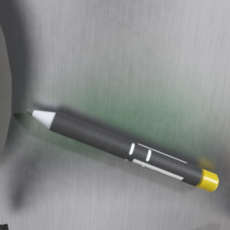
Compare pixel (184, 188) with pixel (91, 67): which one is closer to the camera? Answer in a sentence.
Pixel (91, 67) sits closer.
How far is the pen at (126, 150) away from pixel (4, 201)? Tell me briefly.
About 68mm.
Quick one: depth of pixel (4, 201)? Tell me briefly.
155mm from the camera.
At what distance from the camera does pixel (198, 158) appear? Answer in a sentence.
It's 142mm away.
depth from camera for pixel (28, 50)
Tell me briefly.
125mm from the camera.
